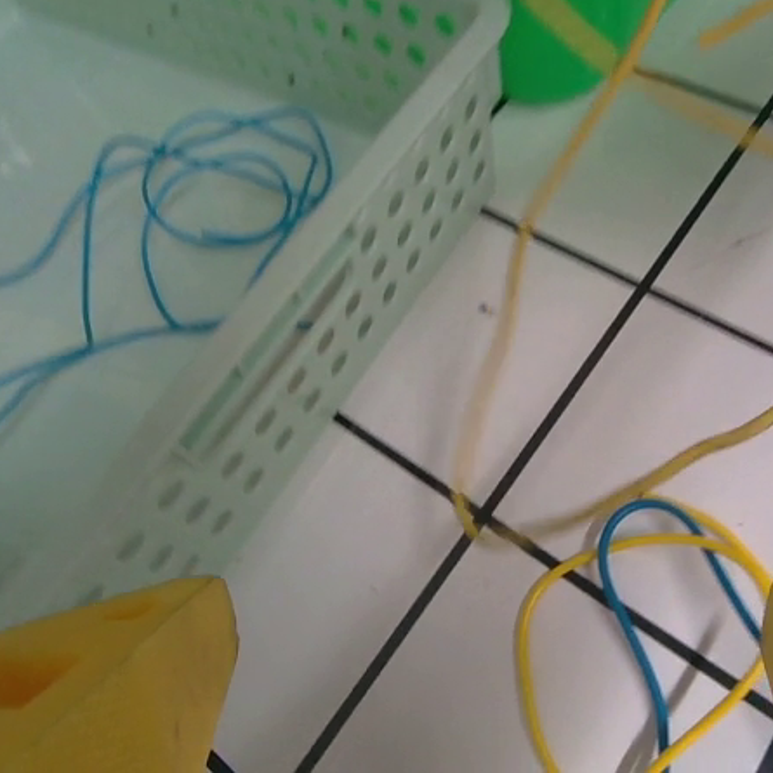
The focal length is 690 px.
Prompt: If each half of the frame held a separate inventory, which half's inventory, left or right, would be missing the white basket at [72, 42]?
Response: right

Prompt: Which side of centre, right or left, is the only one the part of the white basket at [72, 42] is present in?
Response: left

